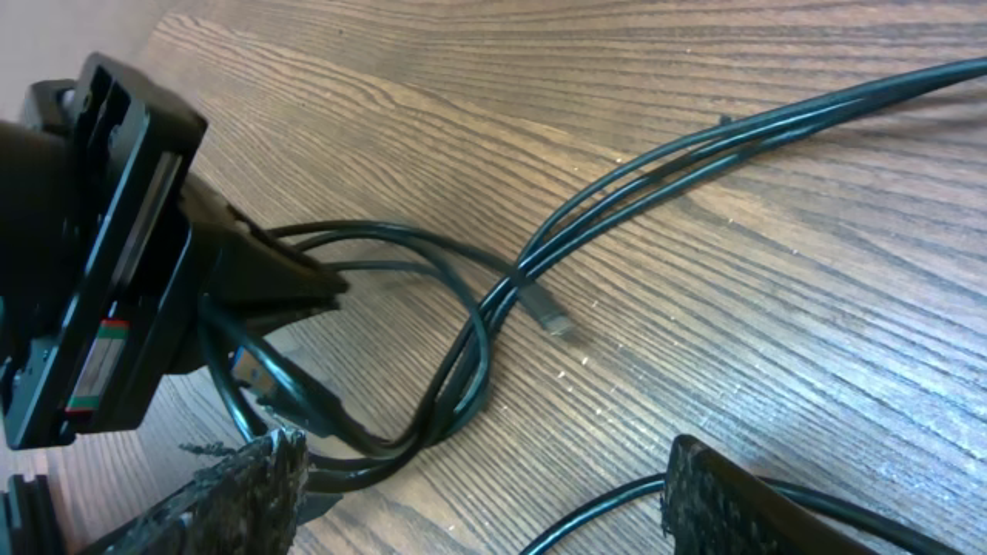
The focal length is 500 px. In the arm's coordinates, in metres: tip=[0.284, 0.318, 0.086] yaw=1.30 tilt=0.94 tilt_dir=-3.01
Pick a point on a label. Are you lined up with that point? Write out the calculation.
Label: pixel (111, 336)
Spot straight below the gripper: (618, 474)
Gap right in the image ≈ -0.104 m
Gap up in the image ≈ 0.031 m
Image right, in the arm's axes = (cos(yaw), sin(yaw)) = (cos(1.30), sin(1.30)) = (0.267, 0.964)
Image up, in the arm's axes = (-sin(yaw), cos(yaw)) = (-0.964, 0.267)
Move = gap right * image right + gap up * image up = -0.104 * (0.267, 0.964) + 0.031 * (-0.964, 0.267) = (-0.058, -0.092) m
New position = tip + move = (0.284, 0.318) + (-0.058, -0.092) = (0.226, 0.226) m
Distance to move = sqrt((-0.058)^2 + (-0.092)^2) = 0.109 m
Lined up (within 0.02 m)? 0.109 >= 0.02, so no
